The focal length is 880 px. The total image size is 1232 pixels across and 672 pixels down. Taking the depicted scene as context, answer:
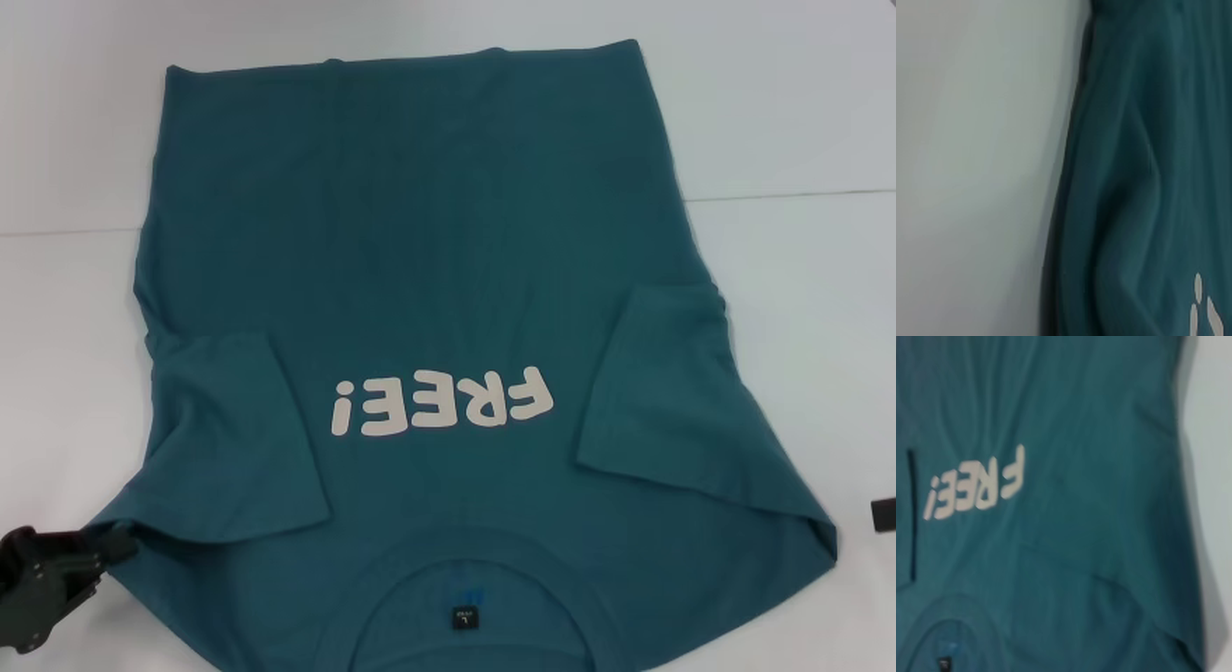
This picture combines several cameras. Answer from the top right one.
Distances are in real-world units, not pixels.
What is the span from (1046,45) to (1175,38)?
0.056 m

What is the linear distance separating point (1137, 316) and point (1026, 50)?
3.10 inches

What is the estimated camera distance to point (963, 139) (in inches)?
8.06

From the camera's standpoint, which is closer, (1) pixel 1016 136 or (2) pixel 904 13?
(2) pixel 904 13

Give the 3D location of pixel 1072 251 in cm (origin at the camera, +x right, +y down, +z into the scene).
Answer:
(0.2, 2.3, 23.8)

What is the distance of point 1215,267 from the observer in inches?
16.49

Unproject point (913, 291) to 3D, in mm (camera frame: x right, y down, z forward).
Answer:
(-30, 25, 179)

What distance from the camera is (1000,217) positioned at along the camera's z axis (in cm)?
21.8

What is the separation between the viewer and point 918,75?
0.189 m

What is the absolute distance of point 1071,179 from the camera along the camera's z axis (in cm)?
25.8

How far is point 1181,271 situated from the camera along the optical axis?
0.356 metres

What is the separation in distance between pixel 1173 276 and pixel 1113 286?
110mm

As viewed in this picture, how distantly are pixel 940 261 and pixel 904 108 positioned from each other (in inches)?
1.33

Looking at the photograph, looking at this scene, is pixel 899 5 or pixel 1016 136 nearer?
pixel 899 5

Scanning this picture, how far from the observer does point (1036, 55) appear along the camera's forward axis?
0.821 feet

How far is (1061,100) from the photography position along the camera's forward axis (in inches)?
10.44

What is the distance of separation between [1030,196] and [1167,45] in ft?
0.271

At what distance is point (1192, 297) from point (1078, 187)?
0.143m

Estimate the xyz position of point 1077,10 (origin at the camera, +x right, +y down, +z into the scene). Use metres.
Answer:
(0.004, -0.051, 0.285)

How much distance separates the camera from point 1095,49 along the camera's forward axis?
0.281m
